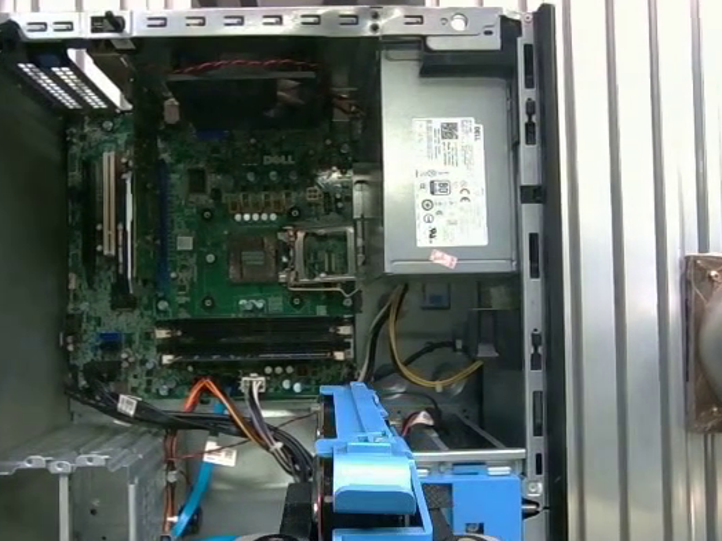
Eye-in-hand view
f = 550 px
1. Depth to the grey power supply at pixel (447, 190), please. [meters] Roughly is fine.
About 0.33 meters.
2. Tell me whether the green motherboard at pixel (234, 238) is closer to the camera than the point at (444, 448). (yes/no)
No.
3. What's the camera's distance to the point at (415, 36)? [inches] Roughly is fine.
About 13 inches.
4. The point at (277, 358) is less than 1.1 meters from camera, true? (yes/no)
Yes.
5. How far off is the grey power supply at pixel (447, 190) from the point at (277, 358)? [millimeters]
About 200 millimeters.
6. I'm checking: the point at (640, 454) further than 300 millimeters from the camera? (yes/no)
Yes.
